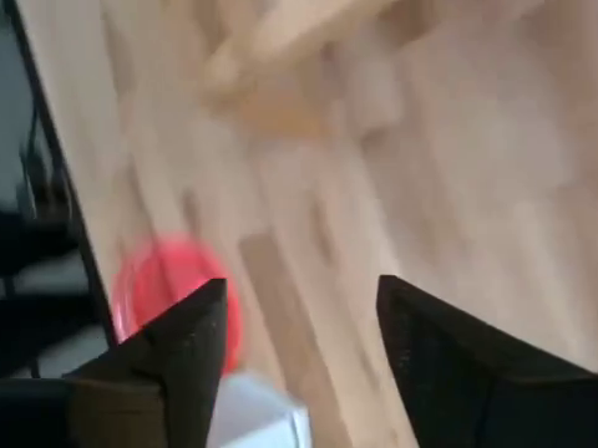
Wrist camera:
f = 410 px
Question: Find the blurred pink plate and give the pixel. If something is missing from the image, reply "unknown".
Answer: (158,286)

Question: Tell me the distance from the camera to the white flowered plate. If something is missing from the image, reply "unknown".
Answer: unknown

